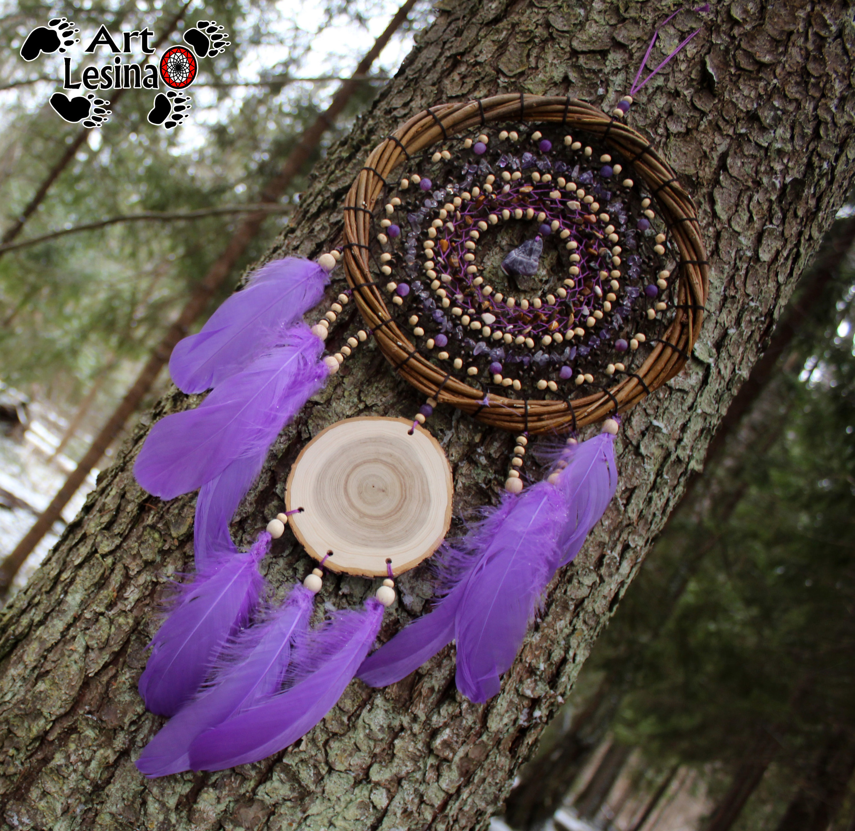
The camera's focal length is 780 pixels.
Is the wicker hoop's width under 0.08 m? (Y/N) Answer: N.
Does the tree rings on wood slice measure less than 0.034 m from side to side? (Y/N) Answer: N.
Set the gripper width for the woven willow ring: how wide is it? Answer: About 0.196 m.
How far off is the purple hanging cord at pixel column 651, row 48 from the woven willow ring at pixel column 535, row 209? Answer: About 0.105 m.
